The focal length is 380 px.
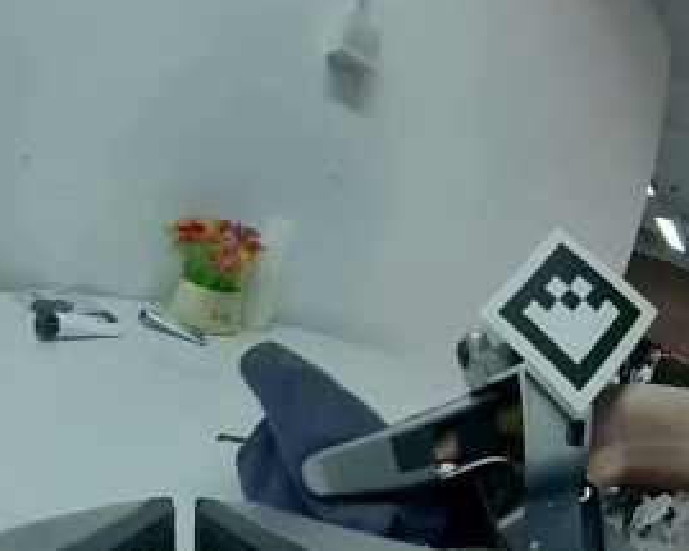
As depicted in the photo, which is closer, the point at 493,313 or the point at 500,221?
the point at 493,313

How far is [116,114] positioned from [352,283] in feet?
1.983

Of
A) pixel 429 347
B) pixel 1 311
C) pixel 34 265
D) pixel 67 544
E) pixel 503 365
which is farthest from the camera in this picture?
pixel 429 347

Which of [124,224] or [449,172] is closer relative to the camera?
[124,224]

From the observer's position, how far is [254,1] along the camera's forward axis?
2.009 ft

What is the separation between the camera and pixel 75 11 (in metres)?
0.442

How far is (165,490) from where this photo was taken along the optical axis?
26.7 centimetres

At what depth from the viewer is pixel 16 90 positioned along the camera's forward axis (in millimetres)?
419

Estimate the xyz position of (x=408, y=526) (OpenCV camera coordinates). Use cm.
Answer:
(4.2, 13.0, 19.3)

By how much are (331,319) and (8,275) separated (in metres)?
0.684

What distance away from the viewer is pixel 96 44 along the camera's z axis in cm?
47.7

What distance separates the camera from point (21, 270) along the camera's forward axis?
486 mm

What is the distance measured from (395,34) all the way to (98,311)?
81.0cm

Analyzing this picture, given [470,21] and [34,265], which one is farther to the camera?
[470,21]

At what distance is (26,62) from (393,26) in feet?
2.329

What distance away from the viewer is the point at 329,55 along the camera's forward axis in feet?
2.352

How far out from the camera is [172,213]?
62.8 cm

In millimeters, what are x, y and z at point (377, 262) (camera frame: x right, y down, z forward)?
(77, -30, 941)

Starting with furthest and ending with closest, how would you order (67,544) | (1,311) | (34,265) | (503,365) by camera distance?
(34,265), (1,311), (503,365), (67,544)

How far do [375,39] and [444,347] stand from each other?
2.746 ft

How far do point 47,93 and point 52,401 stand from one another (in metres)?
0.482

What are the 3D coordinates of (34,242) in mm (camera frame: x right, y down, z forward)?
(-493, -68, 490)

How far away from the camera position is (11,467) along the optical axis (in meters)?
0.199
